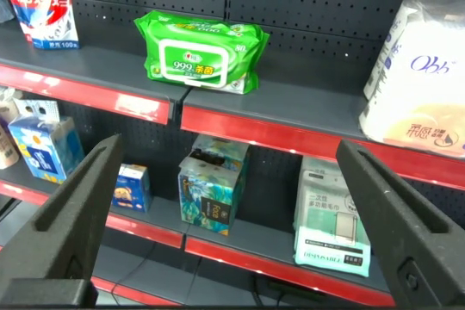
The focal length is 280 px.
<question>If a photographer sorted just the green packet at x=204, y=51 and the tissue pack into near and far layers, would the green packet at x=204, y=51 go in the background or the foreground?
A. the background
B. the foreground</question>
<answer>B</answer>
<question>If the camera fired its flash, would the tissue pack catch more of that light than the green packet at x=204, y=51?
A. yes
B. no</question>
<answer>B</answer>
<question>On a slide of this picture viewed from its reverse side, which way from the tissue pack is the green packet at x=204, y=51, right or left?
A. right
B. left</question>
<answer>B</answer>
<question>Measuring in pixels up from the bottom edge of the photo, is the green packet at x=204, y=51 at a greater height than the tissue pack?
A. no
B. yes</question>
<answer>B</answer>
<question>If a cloth were dragged sideways across the view toward the right, which would be the final one it met, the green packet at x=204, y=51 or the tissue pack?
A. the green packet
B. the tissue pack</question>
<answer>A</answer>
